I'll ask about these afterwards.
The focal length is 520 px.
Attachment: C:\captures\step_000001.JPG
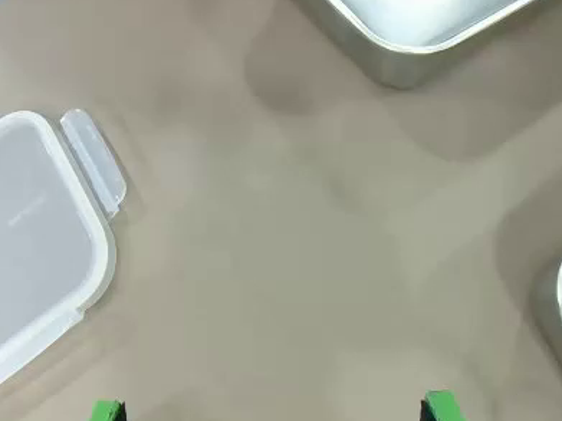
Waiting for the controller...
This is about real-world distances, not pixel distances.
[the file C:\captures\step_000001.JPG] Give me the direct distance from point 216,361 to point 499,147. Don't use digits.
Eighteen centimetres

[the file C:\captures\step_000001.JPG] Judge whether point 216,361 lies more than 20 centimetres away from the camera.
Yes

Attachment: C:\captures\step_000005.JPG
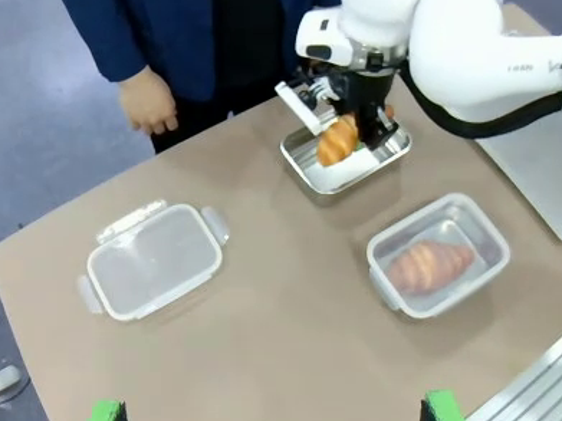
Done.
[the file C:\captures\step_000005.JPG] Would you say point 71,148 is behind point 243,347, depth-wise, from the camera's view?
Yes

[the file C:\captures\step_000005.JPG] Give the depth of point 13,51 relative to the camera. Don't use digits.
Two hundred twenty-seven centimetres

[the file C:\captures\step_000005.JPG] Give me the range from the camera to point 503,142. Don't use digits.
Eighty-six centimetres

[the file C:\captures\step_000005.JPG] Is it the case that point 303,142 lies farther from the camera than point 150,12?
Yes

